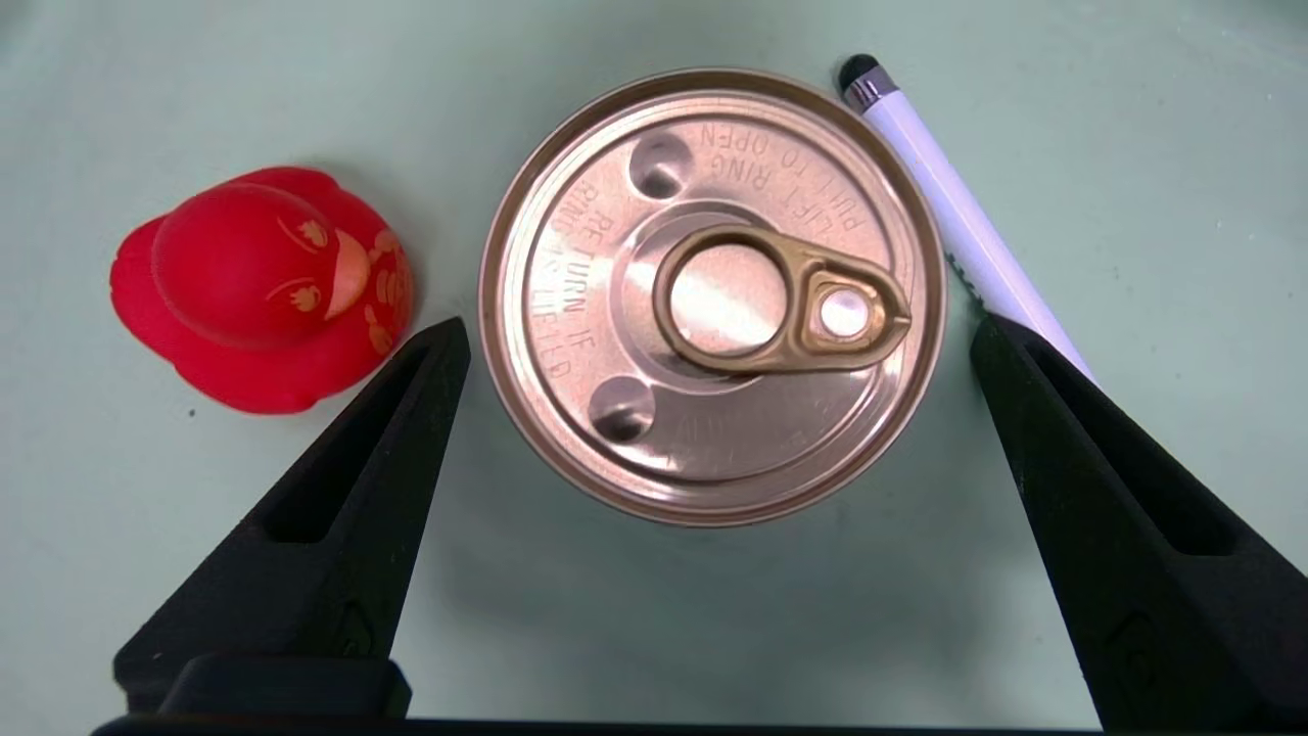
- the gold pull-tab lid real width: 2.0 cm
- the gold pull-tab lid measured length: 3.6 cm
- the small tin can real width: 6.9 cm
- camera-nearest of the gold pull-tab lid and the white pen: the gold pull-tab lid
